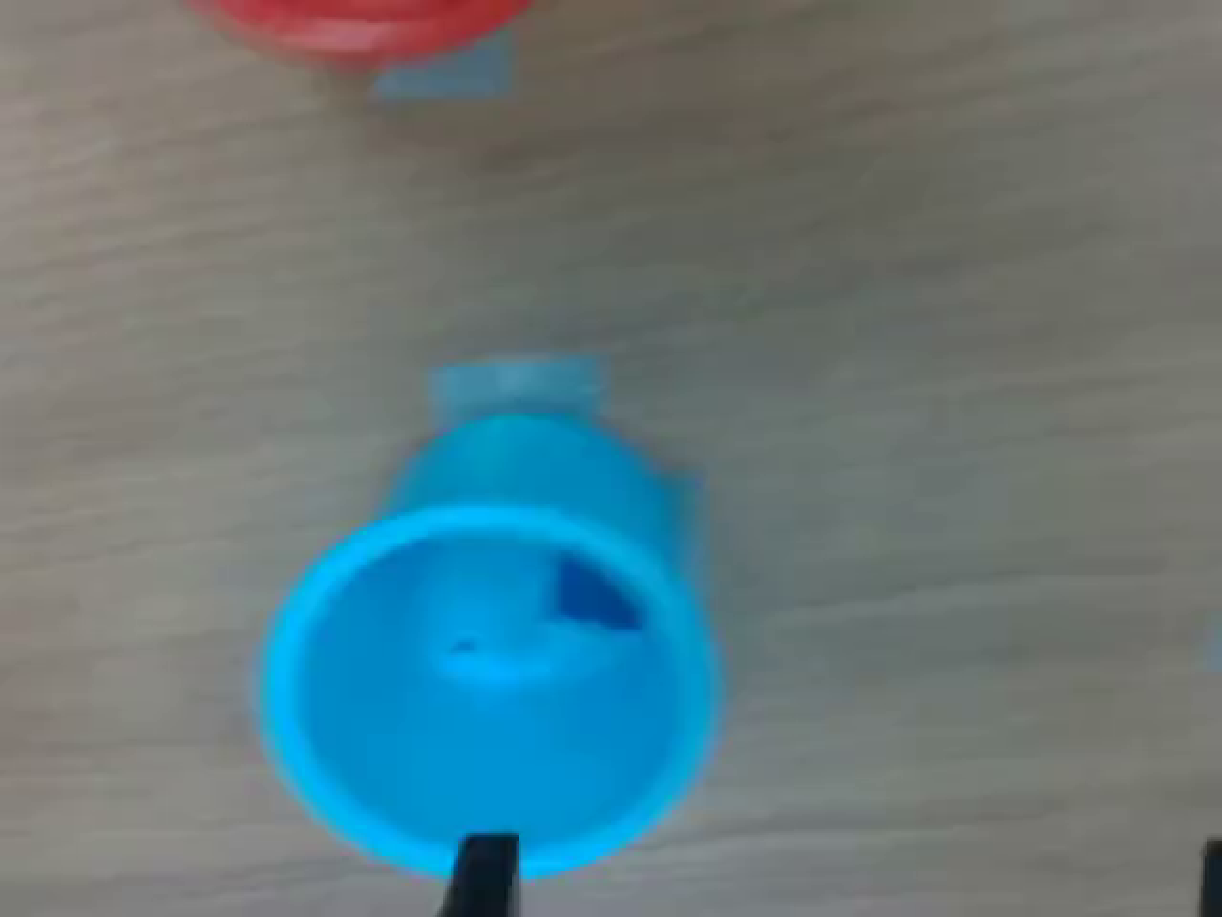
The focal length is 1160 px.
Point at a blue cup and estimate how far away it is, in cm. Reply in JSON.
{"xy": [489, 663], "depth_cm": 33.6}
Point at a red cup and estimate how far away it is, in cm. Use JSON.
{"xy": [363, 33], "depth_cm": 20.0}
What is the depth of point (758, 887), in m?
0.375
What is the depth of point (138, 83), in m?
0.277
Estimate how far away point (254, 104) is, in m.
0.278
